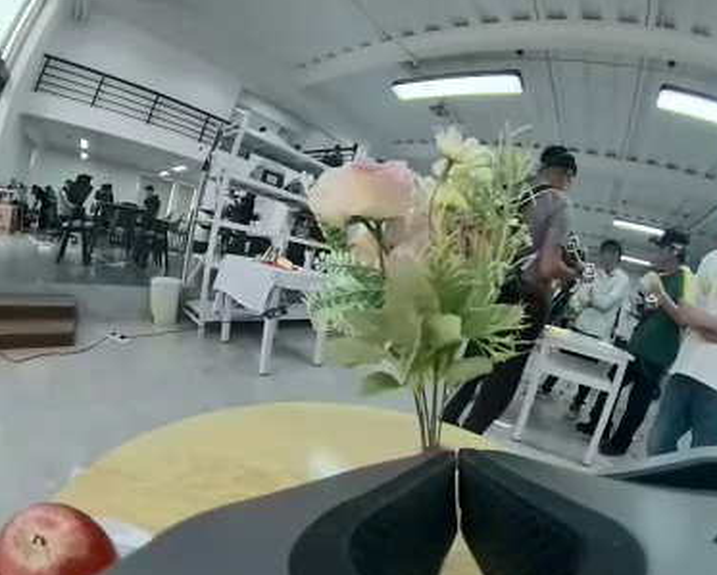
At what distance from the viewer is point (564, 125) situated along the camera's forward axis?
234.8 centimetres

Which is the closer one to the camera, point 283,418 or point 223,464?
point 223,464

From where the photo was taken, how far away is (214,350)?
233.1 centimetres

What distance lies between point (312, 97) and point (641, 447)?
16.569 ft

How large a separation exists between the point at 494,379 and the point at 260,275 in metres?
1.624

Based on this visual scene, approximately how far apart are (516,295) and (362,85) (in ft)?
10.326

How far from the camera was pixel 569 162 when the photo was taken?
106.4 centimetres

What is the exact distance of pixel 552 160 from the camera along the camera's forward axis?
1.086m

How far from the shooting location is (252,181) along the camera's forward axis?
267.4 cm

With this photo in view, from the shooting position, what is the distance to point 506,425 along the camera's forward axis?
173.6cm

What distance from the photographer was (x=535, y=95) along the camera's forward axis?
7.000 ft

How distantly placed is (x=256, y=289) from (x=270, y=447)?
5.896ft

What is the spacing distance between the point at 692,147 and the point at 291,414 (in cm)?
372.3

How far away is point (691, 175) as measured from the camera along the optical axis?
1.771m

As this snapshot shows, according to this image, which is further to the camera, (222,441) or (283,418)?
(283,418)

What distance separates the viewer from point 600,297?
1900 millimetres

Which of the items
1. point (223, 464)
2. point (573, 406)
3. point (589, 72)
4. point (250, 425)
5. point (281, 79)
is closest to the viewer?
point (223, 464)

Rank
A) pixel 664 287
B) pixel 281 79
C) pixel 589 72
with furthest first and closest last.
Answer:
pixel 281 79 → pixel 589 72 → pixel 664 287

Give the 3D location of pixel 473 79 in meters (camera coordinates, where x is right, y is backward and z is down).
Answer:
(0.758, -1.854, -1.616)

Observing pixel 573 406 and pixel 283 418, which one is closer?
pixel 283 418

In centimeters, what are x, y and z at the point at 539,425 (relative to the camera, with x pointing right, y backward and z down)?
(133.0, -176.7, 108.2)

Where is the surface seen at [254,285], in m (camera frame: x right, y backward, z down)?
(-0.711, -2.058, -0.017)

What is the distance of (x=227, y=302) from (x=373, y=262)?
262.4 centimetres
